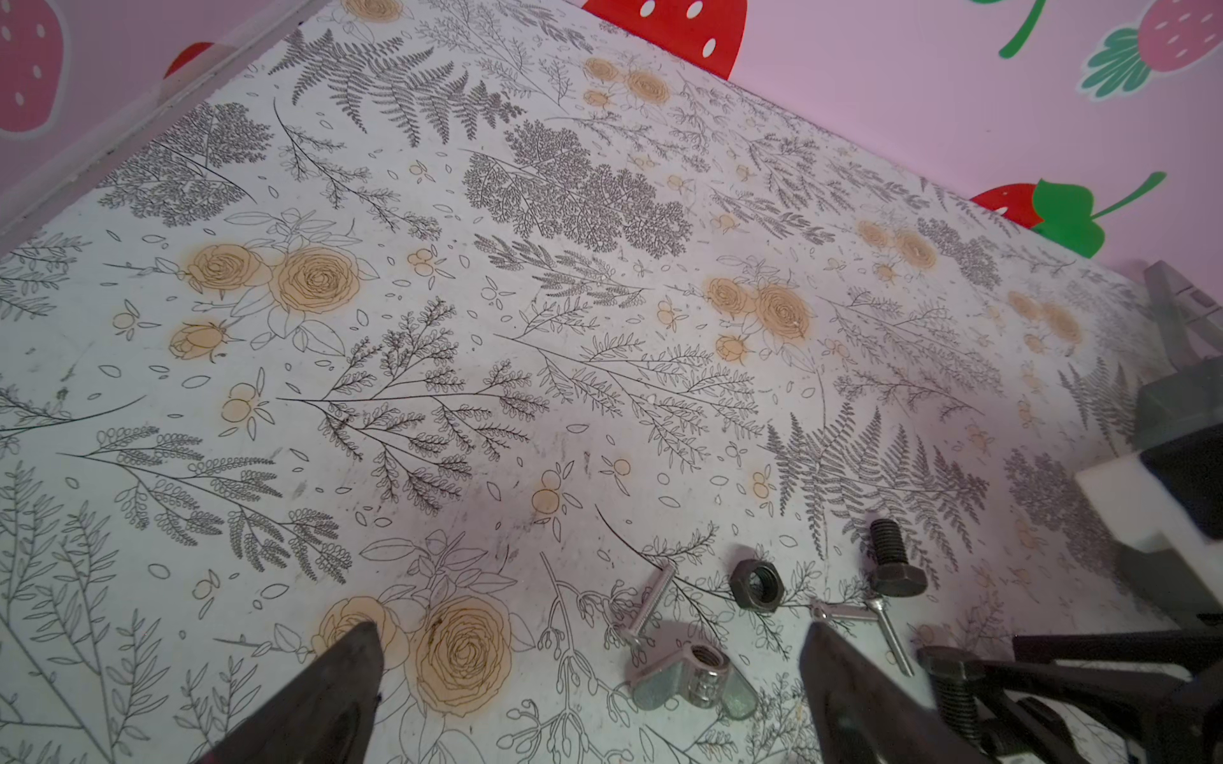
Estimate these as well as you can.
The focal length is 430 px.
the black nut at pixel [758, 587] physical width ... 25 mm
